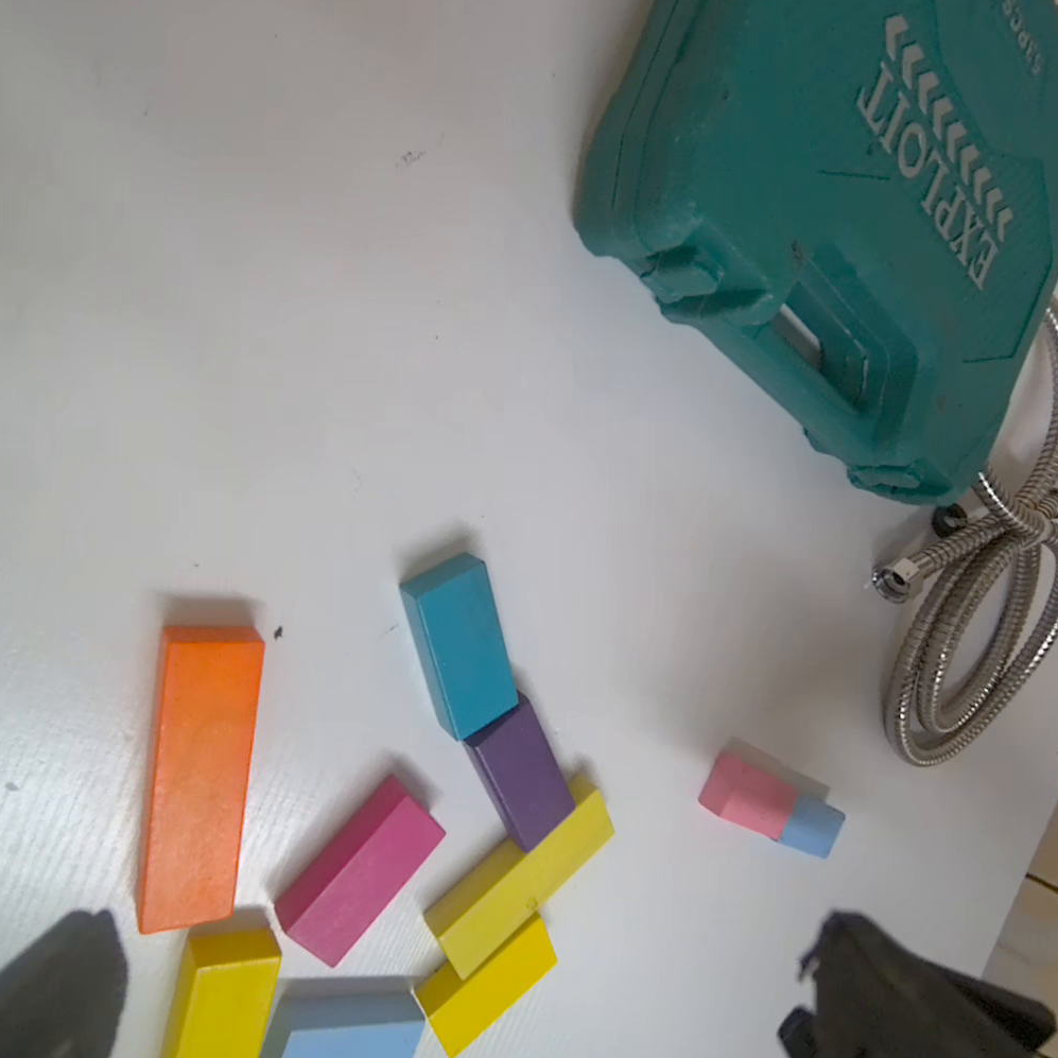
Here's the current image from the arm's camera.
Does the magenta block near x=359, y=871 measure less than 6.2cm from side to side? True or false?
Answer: True.
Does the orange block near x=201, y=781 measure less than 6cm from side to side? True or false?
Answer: True.
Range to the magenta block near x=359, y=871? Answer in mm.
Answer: It's roughly 257mm from the lens.
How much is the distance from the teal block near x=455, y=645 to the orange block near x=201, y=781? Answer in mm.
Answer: They're about 93mm apart.
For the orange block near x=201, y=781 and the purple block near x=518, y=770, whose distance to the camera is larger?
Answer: The farther one is the purple block.
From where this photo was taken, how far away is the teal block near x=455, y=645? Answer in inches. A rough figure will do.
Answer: Roughly 10in.
